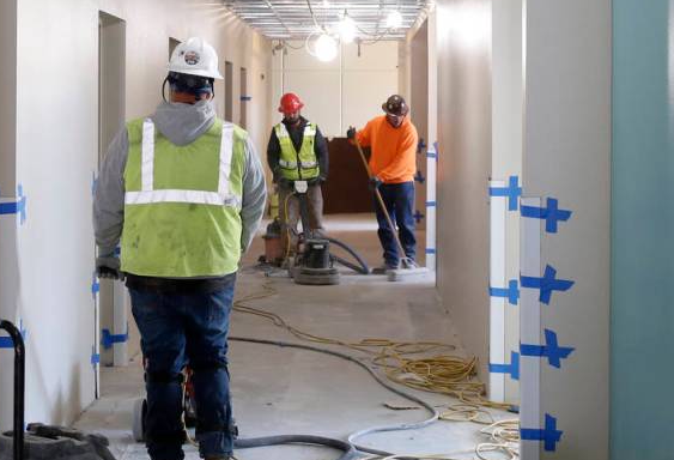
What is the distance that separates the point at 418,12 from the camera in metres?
11.5

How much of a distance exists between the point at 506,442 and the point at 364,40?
11.5 metres

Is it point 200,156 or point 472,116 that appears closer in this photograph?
point 200,156

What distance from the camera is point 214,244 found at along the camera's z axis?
13.3 feet

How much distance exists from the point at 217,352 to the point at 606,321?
145 cm

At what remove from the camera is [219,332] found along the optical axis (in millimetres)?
4162

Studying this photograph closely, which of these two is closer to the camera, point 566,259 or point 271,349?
point 566,259

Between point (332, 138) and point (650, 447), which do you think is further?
point (332, 138)

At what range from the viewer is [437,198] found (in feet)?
30.7

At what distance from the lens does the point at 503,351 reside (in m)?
5.57

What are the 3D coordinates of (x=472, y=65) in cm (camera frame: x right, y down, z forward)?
(74, -91, 628)

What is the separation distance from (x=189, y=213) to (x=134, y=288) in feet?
1.14

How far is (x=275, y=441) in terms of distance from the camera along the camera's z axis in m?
4.73

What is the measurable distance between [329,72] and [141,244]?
1300 cm

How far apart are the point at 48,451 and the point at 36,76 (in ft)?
7.52

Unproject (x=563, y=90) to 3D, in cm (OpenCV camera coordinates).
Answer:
(84, -52, 428)

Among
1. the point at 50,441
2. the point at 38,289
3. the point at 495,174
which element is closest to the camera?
the point at 50,441

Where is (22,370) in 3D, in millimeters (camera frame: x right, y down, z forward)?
(-668, 299, 2381)

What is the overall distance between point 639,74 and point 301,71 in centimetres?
1312

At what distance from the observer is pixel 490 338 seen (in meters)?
5.58

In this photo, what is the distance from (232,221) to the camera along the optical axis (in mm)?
4157

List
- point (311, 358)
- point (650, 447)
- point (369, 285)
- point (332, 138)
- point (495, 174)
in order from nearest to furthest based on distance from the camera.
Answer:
point (650, 447) → point (495, 174) → point (311, 358) → point (369, 285) → point (332, 138)

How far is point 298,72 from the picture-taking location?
660 inches
